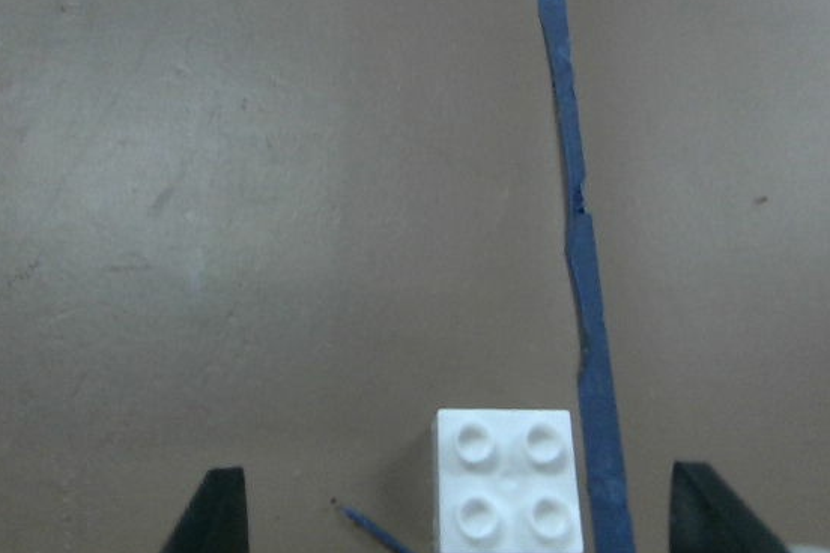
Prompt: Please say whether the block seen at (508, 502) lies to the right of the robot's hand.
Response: Yep

